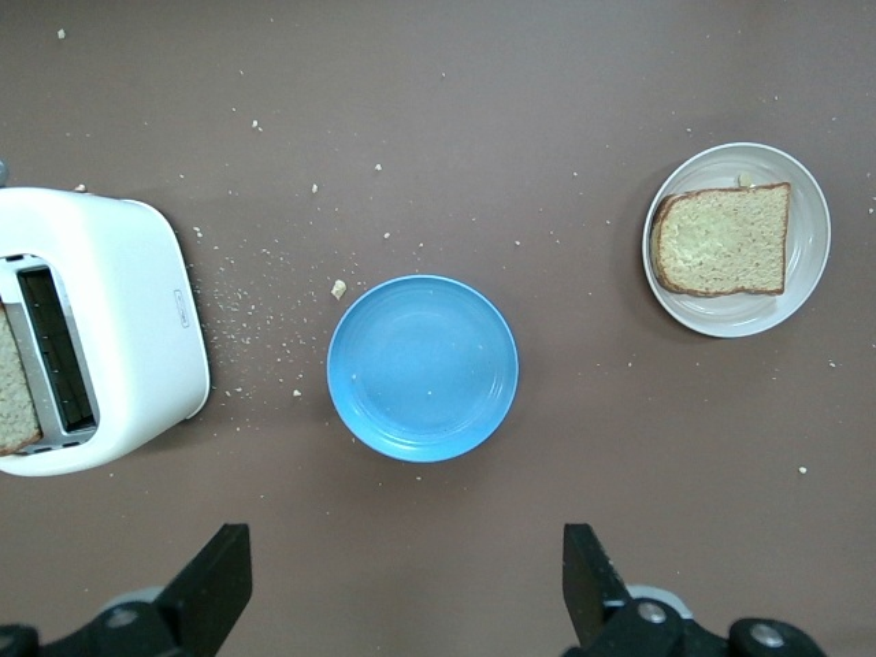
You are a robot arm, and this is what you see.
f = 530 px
Query: If the photo were rotated a quarter turn clockwise, would the white toaster end up nearer the top or bottom?
Result: top
Query: Imagine wiping the image blank with a sideways stroke beginning at the right border. Does the white toaster vanish ahead of the centre point?
Result: no
